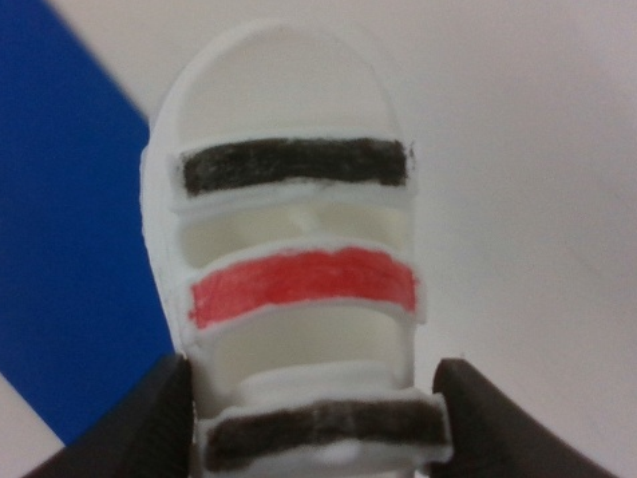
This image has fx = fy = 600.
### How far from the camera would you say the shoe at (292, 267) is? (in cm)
About 9.5 cm.

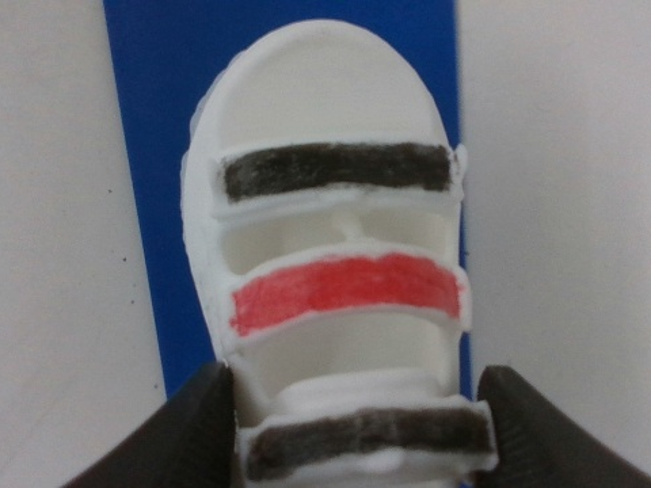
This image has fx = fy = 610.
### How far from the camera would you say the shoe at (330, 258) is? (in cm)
About 9.9 cm.

